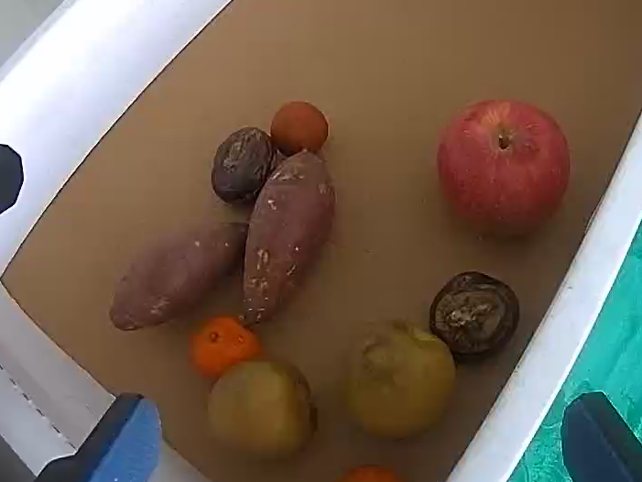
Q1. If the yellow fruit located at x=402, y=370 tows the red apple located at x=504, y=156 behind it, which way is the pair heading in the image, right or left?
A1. left

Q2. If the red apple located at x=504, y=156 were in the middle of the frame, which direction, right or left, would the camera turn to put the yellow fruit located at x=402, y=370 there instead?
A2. left

